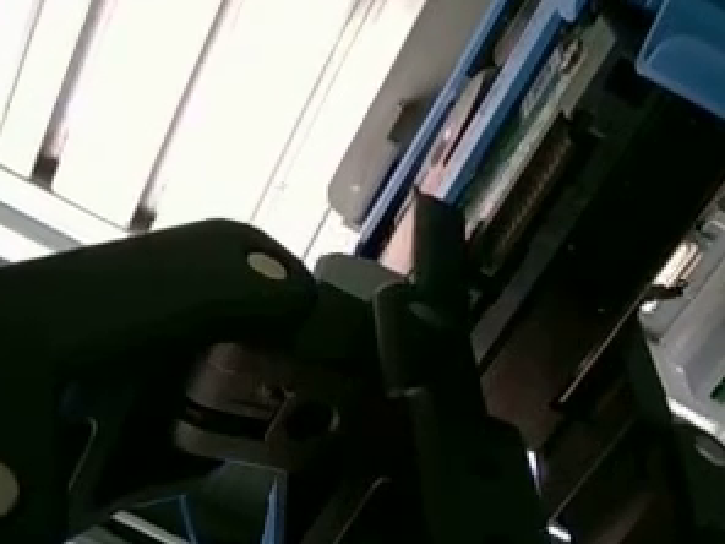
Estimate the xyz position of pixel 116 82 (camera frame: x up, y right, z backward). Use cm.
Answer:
(6.6, -8.6, -35.7)

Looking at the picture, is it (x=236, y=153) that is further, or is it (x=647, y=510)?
(x=236, y=153)

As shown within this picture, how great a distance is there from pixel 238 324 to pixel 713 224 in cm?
25.9

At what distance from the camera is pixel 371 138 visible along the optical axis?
1.127 feet

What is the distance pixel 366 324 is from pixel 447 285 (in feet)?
0.048

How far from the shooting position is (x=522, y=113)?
0.166m

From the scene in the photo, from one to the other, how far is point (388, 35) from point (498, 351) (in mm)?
218

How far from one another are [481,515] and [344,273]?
0.054m

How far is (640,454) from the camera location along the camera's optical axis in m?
0.124

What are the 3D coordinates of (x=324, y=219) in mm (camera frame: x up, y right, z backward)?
(19, -13, -365)

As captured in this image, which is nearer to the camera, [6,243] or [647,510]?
[647,510]

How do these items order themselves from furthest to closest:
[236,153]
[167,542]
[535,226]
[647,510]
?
[167,542] → [236,153] → [535,226] → [647,510]

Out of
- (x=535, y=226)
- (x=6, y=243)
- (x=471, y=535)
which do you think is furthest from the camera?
(x=6, y=243)

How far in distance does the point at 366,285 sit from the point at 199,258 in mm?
28

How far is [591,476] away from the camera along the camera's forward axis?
130mm

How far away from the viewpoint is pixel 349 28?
0.335m

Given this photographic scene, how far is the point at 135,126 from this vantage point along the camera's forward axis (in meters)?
0.362

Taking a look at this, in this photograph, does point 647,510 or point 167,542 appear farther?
point 167,542

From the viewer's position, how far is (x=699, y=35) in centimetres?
11.9

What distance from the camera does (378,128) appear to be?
1.122 ft

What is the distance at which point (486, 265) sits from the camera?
0.462ft

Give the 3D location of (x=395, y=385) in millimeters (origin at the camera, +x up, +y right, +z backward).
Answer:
(-12, 4, -100)

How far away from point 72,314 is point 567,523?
0.238 ft
